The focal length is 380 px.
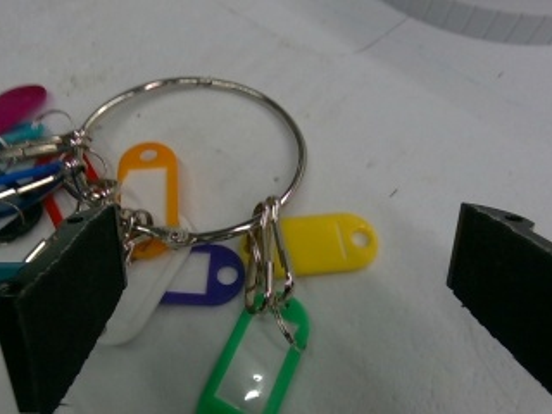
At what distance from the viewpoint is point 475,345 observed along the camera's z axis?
120mm

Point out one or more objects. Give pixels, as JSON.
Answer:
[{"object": "key ring", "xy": [204, 156]}]

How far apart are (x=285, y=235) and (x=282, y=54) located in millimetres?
99

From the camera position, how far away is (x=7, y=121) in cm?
14.3

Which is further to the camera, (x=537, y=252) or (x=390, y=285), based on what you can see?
(x=390, y=285)

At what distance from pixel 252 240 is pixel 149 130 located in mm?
71

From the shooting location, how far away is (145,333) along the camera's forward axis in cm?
11.6

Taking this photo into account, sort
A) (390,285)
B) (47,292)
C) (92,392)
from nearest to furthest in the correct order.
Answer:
(47,292), (92,392), (390,285)

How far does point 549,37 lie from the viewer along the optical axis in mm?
189

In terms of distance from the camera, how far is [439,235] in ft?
0.454

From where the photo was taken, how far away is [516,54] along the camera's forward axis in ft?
0.616

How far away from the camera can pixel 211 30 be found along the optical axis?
190mm

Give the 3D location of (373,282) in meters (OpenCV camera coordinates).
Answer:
(0.032, 0.025, 0.129)

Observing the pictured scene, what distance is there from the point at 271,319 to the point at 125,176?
0.077 m

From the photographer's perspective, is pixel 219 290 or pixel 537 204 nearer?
pixel 219 290

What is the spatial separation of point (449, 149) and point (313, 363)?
102 millimetres

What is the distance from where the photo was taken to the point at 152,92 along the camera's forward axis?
168 millimetres

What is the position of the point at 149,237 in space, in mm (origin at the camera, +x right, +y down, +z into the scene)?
(-44, 10, 126)
